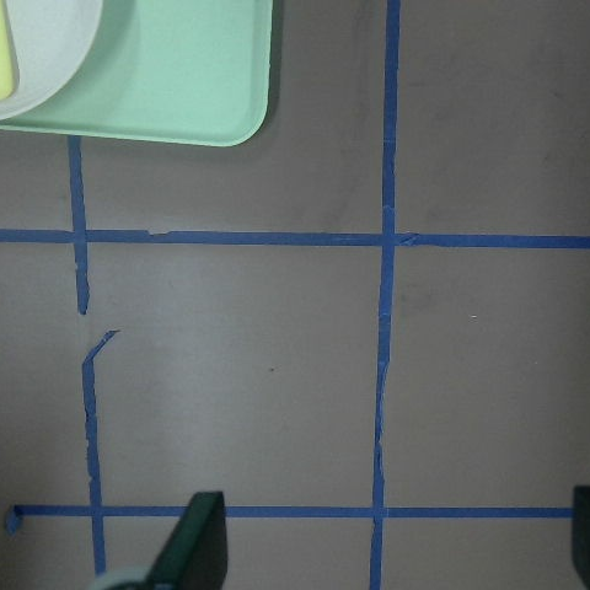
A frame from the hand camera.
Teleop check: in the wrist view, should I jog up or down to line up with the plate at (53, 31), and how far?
22.5 cm up

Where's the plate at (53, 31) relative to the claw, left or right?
left

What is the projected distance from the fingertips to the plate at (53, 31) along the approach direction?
27.8 cm

